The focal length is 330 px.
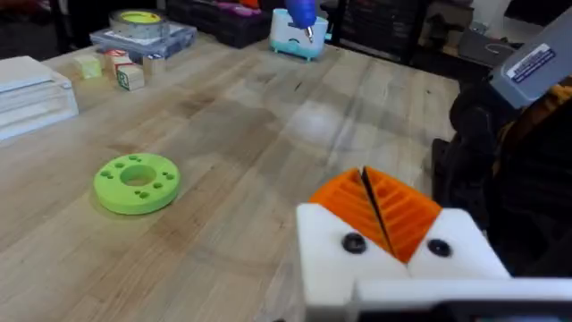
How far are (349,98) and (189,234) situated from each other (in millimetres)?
456

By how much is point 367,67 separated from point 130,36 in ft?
1.818

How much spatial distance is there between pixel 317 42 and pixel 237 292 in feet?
2.111

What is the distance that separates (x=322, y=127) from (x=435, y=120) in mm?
259

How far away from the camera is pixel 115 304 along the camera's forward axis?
270 mm

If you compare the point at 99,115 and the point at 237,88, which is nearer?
the point at 99,115

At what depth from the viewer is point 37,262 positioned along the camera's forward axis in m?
0.288

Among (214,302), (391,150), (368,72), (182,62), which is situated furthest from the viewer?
(368,72)

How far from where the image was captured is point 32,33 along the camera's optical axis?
2.736 meters

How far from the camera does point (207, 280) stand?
30.1 centimetres

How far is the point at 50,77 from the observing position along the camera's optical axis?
44.6 centimetres

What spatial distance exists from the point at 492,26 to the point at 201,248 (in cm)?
211.1

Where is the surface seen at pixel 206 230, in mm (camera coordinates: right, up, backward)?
(-81, -70, -346)

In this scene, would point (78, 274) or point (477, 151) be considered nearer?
point (78, 274)

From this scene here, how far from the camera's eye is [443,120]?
2.163 ft

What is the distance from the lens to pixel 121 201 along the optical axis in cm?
33.4

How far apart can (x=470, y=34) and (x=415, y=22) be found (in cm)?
29.4

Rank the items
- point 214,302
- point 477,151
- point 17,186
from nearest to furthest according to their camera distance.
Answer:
point 214,302
point 17,186
point 477,151

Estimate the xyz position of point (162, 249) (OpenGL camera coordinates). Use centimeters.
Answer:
(-11.9, -8.4, -31.8)

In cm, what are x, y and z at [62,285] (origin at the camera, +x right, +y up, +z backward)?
(-18.7, -10.3, -27.5)

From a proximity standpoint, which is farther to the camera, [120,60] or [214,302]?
[120,60]

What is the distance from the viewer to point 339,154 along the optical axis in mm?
502

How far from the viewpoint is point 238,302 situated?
0.947 feet
